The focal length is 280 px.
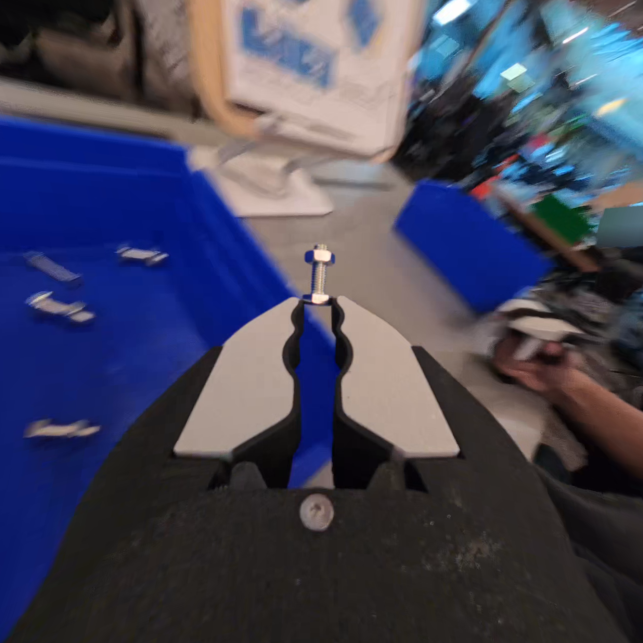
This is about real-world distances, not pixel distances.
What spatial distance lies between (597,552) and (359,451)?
38.6cm

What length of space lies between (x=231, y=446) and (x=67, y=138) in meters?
0.267

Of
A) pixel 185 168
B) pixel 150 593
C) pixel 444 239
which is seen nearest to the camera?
pixel 150 593

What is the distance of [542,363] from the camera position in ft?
1.245

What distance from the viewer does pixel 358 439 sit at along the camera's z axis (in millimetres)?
69

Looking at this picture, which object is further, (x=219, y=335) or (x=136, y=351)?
(x=219, y=335)

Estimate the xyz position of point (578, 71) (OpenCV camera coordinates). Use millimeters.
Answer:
(4586, -4483, 4908)

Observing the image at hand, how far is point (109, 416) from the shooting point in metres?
0.192

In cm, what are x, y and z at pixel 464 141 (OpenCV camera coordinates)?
(101.2, -128.1, 194.3)

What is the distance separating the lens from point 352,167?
741 millimetres

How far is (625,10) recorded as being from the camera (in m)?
4.391

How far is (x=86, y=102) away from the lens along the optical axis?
0.402 meters

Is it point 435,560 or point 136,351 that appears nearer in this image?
point 435,560

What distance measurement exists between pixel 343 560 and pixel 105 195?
0.310 m

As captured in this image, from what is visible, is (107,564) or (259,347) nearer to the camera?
(107,564)

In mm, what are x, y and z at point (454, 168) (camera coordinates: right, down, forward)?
(991, -1142, 2047)

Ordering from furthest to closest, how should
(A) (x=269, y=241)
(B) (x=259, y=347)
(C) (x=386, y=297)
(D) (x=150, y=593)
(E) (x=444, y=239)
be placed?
(E) (x=444, y=239) > (C) (x=386, y=297) > (A) (x=269, y=241) > (B) (x=259, y=347) > (D) (x=150, y=593)

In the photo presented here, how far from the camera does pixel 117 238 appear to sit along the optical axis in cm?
27.1

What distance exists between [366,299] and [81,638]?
1.295ft

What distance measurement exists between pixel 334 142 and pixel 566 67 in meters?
7.769

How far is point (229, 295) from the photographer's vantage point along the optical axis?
0.247 m

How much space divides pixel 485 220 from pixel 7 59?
208.8 centimetres

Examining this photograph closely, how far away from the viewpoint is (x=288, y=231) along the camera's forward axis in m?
0.428
